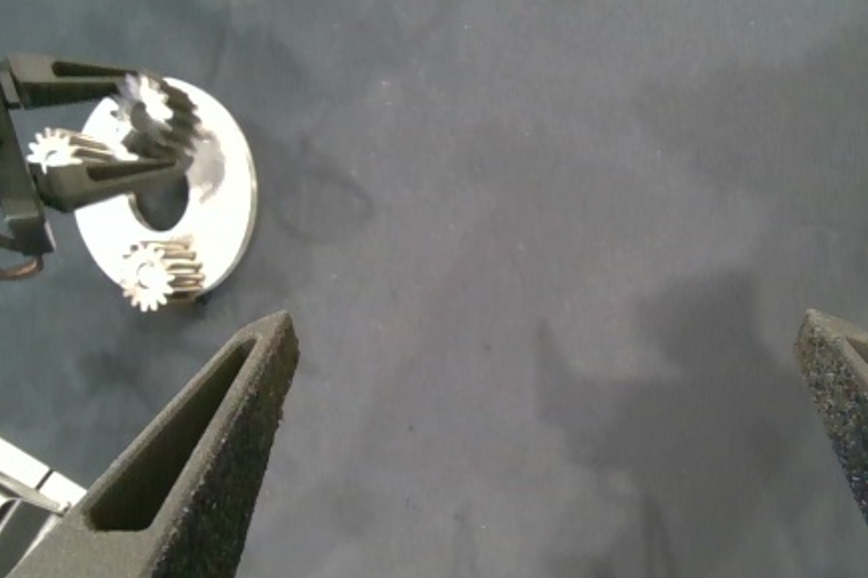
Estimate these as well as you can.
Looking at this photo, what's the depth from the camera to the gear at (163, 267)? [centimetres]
38.7 centimetres
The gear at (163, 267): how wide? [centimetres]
4.6 centimetres
